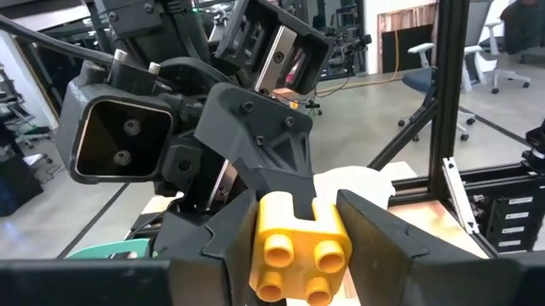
What depth does the camera see the point at (517, 115) at? (in meters) Digits only. Answer: 2.70
What depth does the camera see the yellow block at (297, 245) at? (in meters) Digits only. Answer: 0.09
What depth does the camera see the point at (246, 54) at? (in meters) Digits only. Answer: 0.15
What depth does the camera see the point at (343, 120) at? (in meters) Digits only. Answer: 3.36
What depth does the camera see the point at (281, 292) at? (in meters) Digits only. Answer: 0.09
What depth does the camera see the point at (493, 122) at? (in meters) Digits only. Answer: 2.65
What's the depth of the point at (190, 36) in this frame? (in meters) Digits only. Answer: 0.19
